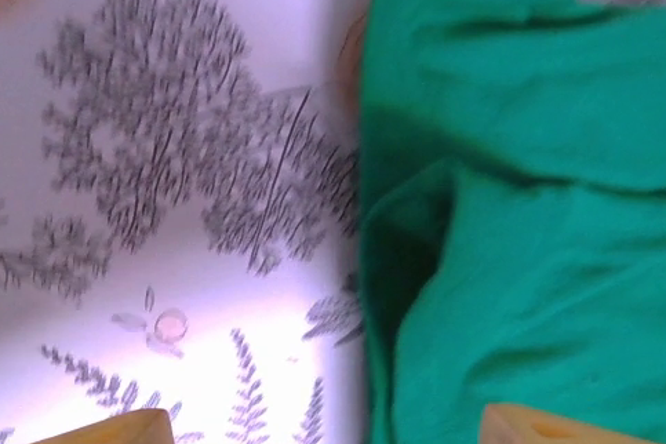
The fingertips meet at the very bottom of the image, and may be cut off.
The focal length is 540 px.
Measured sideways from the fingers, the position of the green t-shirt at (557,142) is 7 cm to the right.
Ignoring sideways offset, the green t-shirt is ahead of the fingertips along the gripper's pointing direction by 9 cm.
